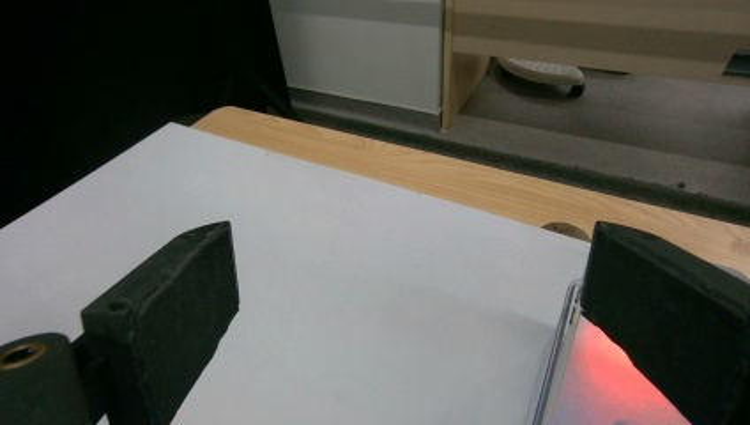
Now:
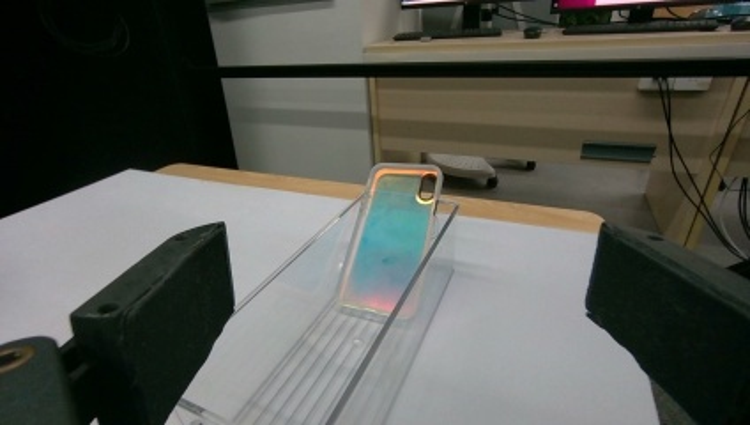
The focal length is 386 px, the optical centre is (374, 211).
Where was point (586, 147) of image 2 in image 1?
[735, 60]
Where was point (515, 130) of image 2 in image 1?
[637, 33]
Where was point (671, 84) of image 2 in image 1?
out of view
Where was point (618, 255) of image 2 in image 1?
on the gripper
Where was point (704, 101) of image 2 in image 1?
out of view
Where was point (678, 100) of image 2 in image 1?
out of view
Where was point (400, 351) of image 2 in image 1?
out of view
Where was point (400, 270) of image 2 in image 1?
out of view
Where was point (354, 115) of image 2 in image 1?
[424, 7]
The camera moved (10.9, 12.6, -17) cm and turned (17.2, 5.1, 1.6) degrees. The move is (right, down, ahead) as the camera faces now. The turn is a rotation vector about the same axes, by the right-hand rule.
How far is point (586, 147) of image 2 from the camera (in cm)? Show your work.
In image 1: (735, 60)
Lens distortion: small
Corrected for the turn = (735, 60) rotated by (-17.2, -5.1, -1.6) degrees = (653, 181)
Parallax in x = 653 - 586 = 67 px
Pixels from centre = 653 - 374 = 279 px
Depth = (focal length × move right - pixels from centre × move ahead) / parallax = (386 × 10.9 - 279 × (-17)) / 67 = (4207.4 - (-4743)) / 67 = 8950.4 / 67 = 133.6 cm
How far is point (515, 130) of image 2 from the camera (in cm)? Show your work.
In image 1: (637, 33)
Lens distortion: small
Corrected for the turn = (637, 33) rotated by (-17.2, -5.1, -1.6) degrees = (568, 159)
Parallax in x = 568 - 515 = 53 px
Pixels from centre = 568 - 374 = 194 px
Depth = (focal length × move right - pixels from centre × move ahead) / parallax = (386 × 10.9 - 194 × (-17)) / 53 = (4207.4 - (-3298)) / 53 = 7505.4 / 53 = 141.6 cm
